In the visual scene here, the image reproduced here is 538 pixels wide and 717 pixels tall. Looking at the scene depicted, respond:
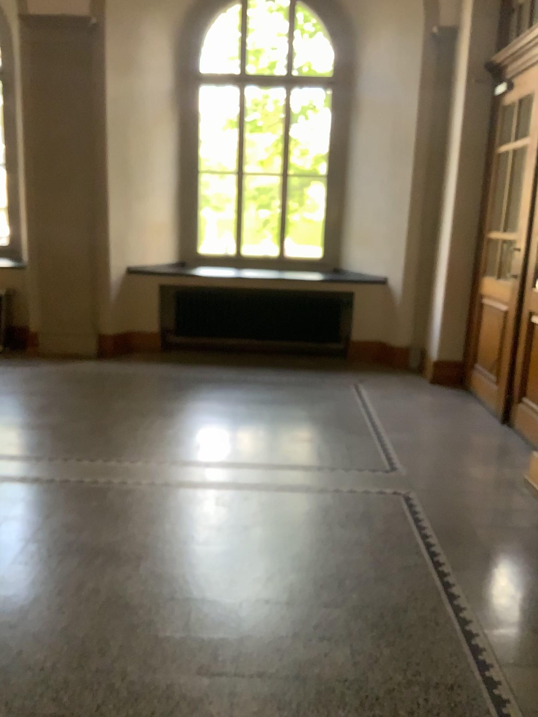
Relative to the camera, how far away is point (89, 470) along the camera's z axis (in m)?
3.55

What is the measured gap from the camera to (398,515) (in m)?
3.12

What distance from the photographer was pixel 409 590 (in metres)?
2.47

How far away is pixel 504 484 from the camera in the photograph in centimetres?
356

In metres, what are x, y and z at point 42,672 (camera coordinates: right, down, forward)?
(-0.73, 1.05, 1.97)

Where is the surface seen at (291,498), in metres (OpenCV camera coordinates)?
(0.13, 0.80, 3.27)

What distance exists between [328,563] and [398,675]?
0.69 metres

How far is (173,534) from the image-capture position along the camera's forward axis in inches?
112

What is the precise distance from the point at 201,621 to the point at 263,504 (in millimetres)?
999

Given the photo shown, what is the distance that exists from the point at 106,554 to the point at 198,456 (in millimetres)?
1200

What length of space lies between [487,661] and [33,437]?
121 inches

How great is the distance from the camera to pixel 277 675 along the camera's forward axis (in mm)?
1998

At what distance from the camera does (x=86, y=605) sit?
2.31 metres

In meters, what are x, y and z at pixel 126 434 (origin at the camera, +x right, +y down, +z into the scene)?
(-0.97, 0.57, 4.15)

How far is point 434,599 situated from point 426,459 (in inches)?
60.5

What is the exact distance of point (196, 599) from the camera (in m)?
2.37

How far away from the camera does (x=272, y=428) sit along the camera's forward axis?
4.34m
